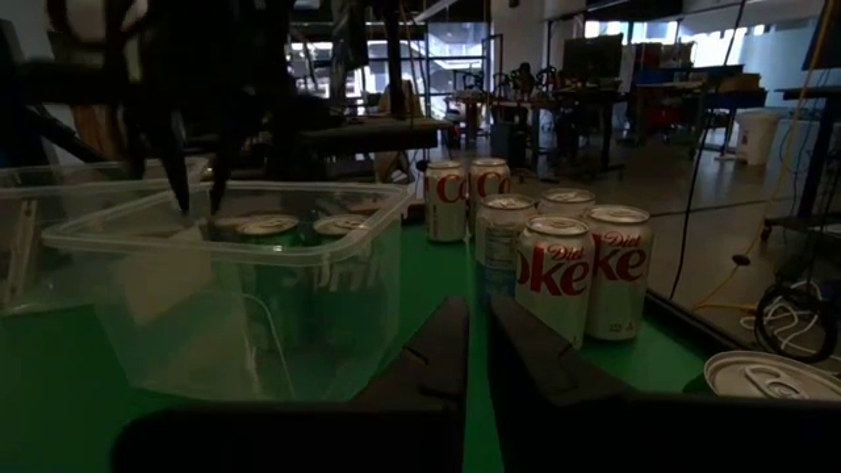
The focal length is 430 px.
(1) After giving the photo a quarter turn to the right, is the gripper below or above the red-and-white soda can at column 623, row 238?
Solution: Above
(2) Is 'go right' good advice for getting the gripper to the white can at column 568, row 202, judging by the camera view?
Solution: Yes
